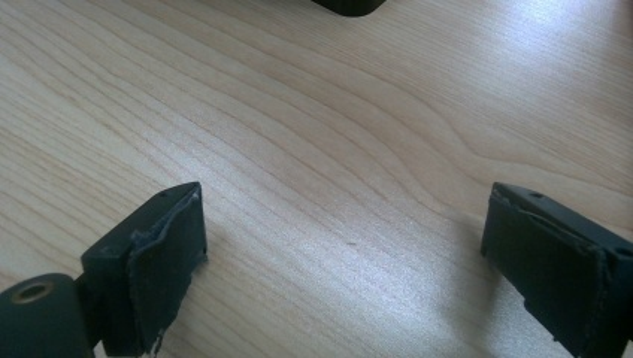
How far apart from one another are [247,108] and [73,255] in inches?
3.04

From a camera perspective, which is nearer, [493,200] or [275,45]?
[493,200]

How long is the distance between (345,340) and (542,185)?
0.086m

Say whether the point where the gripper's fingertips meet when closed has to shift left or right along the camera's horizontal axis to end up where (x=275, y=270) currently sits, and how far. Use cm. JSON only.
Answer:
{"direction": "left", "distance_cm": 2.1}

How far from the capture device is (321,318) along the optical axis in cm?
9.4

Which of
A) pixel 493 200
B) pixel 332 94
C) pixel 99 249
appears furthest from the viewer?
pixel 332 94

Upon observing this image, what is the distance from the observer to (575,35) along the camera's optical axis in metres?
0.149

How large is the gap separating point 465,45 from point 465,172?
66 mm

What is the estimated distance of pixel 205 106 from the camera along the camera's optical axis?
129 millimetres

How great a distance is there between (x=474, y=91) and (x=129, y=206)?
138 millimetres

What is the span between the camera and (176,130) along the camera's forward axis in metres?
0.124

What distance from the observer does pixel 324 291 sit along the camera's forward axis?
9.7 centimetres

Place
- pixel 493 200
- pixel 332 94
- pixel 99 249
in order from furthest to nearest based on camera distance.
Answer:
pixel 332 94 → pixel 493 200 → pixel 99 249

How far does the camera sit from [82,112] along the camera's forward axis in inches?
5.03

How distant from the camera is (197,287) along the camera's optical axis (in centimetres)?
9.8

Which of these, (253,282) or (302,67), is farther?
(302,67)

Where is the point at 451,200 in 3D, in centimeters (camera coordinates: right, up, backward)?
(4.7, -0.7, -11.0)

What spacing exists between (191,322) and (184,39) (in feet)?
0.396

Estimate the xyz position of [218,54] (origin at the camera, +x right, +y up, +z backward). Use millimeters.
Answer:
(-42, 55, -142)

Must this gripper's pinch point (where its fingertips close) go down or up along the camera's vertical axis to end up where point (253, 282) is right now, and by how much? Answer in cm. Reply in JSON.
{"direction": "down", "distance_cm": 2.3}

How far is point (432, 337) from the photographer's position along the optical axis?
0.300 ft

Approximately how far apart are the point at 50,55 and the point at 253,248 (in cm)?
12.9

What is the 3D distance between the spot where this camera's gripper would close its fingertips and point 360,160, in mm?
18

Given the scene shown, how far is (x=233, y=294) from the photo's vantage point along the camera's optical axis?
0.097 meters

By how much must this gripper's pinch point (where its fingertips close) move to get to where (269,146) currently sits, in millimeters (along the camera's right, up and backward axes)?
(-26, 20, -8)

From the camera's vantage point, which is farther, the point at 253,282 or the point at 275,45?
the point at 275,45

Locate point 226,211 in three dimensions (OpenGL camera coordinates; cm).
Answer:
(-3.0, -1.0, -10.9)
